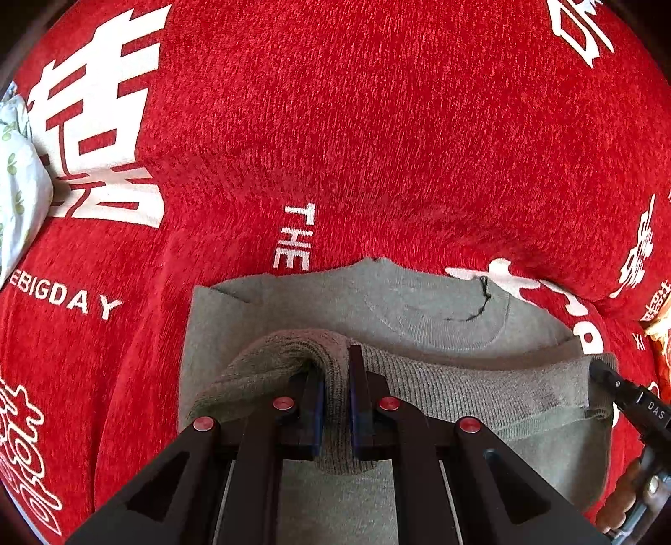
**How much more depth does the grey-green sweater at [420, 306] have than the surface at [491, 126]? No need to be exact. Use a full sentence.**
From the viewpoint, the grey-green sweater at [420, 306] is farther than the surface at [491, 126] by approximately 73 mm.

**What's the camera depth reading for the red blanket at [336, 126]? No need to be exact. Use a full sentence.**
Seen from the camera, the red blanket at [336, 126] lies at a depth of 164 mm.

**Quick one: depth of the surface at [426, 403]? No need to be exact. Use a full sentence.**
The surface at [426, 403] lies at roughly 119 mm from the camera.

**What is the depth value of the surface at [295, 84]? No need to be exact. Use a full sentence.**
The surface at [295, 84] lies at roughly 144 mm from the camera.

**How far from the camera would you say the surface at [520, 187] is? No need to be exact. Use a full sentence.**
The surface at [520, 187] appears at a camera distance of 173 mm.

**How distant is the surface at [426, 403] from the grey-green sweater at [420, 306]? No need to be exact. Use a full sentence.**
The actual distance between the grey-green sweater at [420, 306] and the surface at [426, 403] is close to 111 mm.

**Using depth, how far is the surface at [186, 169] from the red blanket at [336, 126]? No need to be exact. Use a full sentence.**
In the real scene, the surface at [186, 169] and the red blanket at [336, 126] are separated by 151 mm, point to point.

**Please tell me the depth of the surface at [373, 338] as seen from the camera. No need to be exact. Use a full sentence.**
Seen from the camera, the surface at [373, 338] lies at a depth of 191 mm.

